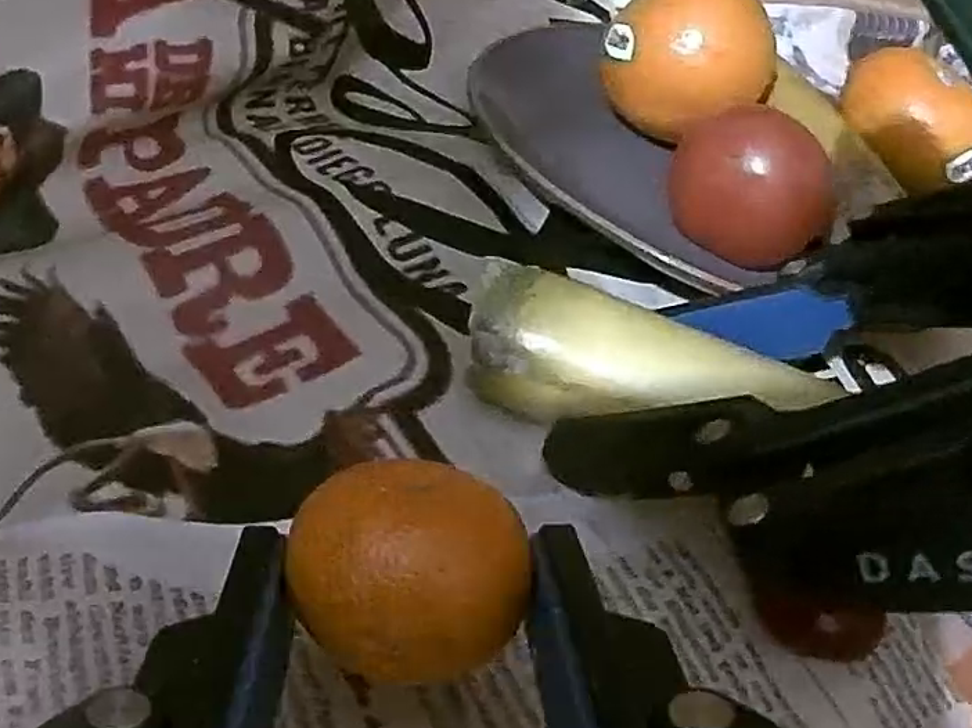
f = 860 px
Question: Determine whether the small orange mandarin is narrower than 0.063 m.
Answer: Yes

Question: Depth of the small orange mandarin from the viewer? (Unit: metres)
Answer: 0.102 m

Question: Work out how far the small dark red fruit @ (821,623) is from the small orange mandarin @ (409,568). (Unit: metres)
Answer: 0.097 m

